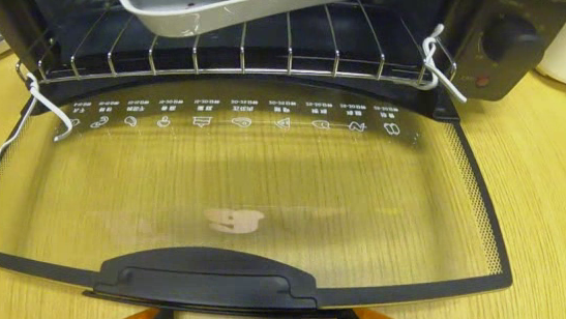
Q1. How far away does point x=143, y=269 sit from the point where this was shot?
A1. 10.5 cm

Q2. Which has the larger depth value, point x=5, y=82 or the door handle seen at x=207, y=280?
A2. point x=5, y=82

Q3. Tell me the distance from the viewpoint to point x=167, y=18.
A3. 13.2 cm

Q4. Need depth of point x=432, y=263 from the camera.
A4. 15.3 cm

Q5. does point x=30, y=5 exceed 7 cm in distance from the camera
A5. yes

